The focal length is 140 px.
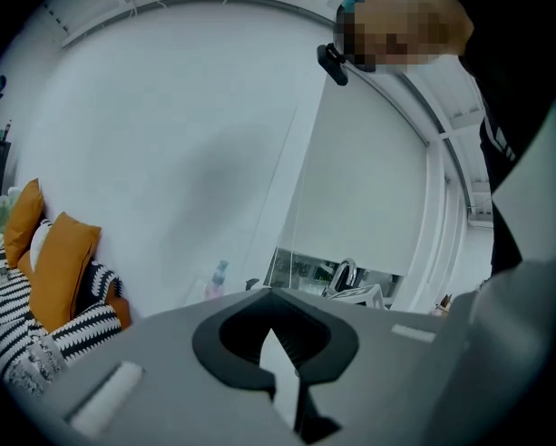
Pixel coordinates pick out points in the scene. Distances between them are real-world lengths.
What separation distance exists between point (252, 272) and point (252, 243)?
110 millimetres

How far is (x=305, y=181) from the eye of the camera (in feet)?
2.273

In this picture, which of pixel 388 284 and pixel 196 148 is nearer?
pixel 196 148

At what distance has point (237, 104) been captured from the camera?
418 millimetres

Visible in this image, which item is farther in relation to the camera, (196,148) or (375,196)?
(375,196)

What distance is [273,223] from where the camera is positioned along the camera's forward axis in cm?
49.7

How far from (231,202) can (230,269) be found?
0.243 metres

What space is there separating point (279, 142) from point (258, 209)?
0.270m

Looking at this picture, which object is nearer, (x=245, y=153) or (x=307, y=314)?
(x=307, y=314)

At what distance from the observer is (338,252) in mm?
786

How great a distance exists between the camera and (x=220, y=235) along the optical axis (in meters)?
0.452

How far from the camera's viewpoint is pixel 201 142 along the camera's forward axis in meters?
0.403

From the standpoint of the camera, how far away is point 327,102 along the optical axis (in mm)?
691

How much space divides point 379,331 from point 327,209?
740 millimetres

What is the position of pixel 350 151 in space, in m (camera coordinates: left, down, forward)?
(-0.459, -0.447, 0.752)

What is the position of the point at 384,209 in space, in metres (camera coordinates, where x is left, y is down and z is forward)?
(-0.776, -0.097, 0.868)

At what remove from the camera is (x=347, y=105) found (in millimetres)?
730

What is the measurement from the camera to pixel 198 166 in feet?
1.345

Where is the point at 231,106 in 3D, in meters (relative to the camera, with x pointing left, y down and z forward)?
(0.172, -0.449, 0.414)

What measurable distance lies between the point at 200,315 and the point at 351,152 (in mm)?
992

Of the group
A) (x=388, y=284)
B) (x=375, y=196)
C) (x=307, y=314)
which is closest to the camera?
(x=307, y=314)

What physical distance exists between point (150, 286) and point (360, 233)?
1143 mm

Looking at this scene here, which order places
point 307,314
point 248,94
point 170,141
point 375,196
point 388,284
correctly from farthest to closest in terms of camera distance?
point 388,284, point 375,196, point 248,94, point 170,141, point 307,314
